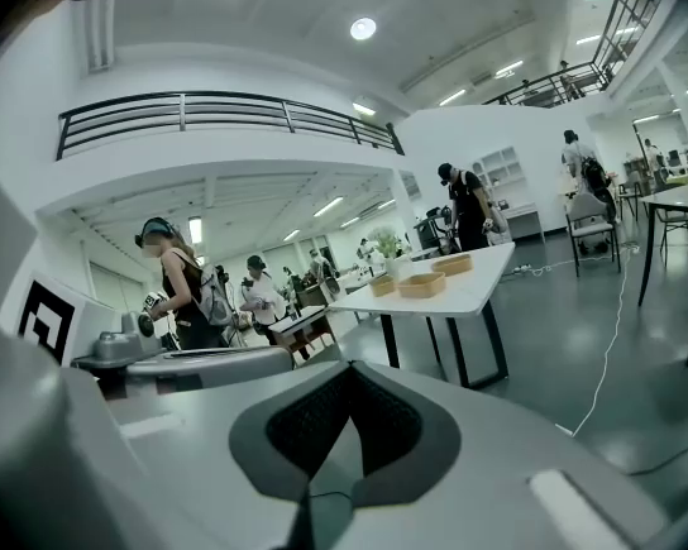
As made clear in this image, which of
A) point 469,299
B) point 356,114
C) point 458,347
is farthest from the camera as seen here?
point 356,114

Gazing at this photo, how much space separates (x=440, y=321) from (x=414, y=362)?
61.7cm

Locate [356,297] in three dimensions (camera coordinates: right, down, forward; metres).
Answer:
(0.056, 0.108, 0.897)

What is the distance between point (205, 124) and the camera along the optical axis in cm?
172.1

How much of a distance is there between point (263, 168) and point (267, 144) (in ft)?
1.03

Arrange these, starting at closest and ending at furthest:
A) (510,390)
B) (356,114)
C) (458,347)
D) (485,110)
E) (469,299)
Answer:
(469,299) < (458,347) < (510,390) < (485,110) < (356,114)

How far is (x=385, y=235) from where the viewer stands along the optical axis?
0.89 m

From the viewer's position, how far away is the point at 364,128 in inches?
138.45

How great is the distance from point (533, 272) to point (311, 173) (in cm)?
379.9

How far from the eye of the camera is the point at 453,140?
10.563ft

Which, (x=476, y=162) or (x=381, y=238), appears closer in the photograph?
(x=381, y=238)

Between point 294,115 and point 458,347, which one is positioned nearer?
point 458,347

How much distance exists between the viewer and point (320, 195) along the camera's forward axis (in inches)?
166.27

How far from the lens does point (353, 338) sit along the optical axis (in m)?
2.26

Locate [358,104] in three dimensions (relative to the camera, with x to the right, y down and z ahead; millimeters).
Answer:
(308, -4163, 3717)

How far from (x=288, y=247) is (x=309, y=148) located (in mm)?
3206

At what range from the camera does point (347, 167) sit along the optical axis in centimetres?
307.2

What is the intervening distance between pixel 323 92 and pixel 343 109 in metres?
0.55

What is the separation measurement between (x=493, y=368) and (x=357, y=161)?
11.184 feet

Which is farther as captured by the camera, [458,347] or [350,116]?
[350,116]

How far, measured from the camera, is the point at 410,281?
697 mm

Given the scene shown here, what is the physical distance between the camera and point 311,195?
402.7cm

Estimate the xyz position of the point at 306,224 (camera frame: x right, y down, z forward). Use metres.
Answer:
(-0.996, -1.340, 4.955)
